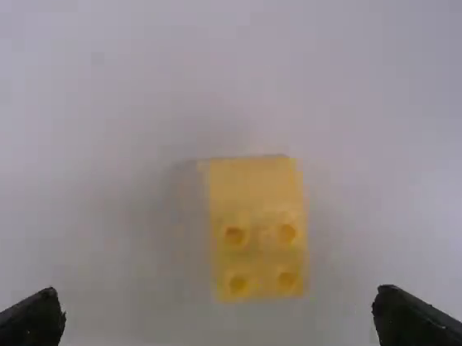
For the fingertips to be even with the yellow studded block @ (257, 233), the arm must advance 0.021 metres.
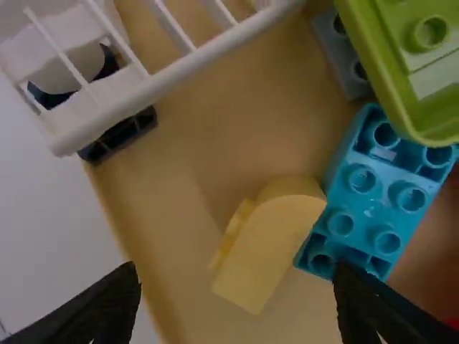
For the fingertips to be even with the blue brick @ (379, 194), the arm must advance 0.014 metres.
